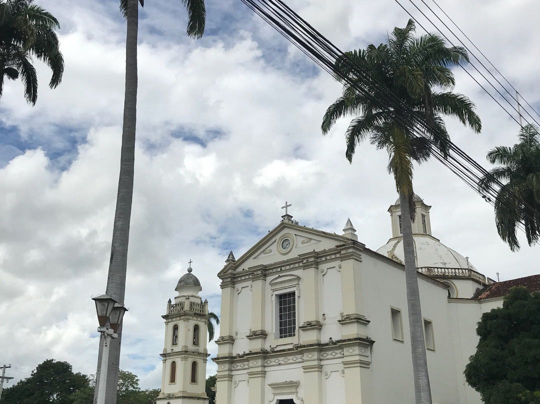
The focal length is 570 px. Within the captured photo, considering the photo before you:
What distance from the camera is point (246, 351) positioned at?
2622 cm

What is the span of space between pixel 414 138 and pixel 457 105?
2049 mm

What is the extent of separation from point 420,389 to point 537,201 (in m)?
9.96

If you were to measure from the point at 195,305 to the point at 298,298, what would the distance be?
23.2m

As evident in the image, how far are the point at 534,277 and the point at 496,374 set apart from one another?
11.3m

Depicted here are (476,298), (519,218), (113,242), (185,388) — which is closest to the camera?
(113,242)

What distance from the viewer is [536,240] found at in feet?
77.2

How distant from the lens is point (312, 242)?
2603 centimetres

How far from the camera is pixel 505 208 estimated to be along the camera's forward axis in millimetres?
22672

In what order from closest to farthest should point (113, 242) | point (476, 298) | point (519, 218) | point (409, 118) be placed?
1. point (113, 242)
2. point (409, 118)
3. point (519, 218)
4. point (476, 298)

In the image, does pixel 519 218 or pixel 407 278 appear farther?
pixel 519 218

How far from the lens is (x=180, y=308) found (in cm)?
4675

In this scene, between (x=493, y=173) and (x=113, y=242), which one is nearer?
(x=113, y=242)

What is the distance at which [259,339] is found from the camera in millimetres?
25859

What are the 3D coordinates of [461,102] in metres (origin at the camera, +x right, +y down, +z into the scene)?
(6.65, -3.45, 19.97)

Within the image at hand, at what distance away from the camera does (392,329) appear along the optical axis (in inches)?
979

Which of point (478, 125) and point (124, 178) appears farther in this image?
point (478, 125)

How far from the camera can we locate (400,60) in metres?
19.8

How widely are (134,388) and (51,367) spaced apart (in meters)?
11.4

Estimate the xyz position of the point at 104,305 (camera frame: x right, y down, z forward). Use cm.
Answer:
(-280, 175, 969)

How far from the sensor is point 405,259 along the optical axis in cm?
1884

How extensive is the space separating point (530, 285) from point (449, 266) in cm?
672

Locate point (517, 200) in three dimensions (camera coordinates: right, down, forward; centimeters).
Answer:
(953, -5, 2212)
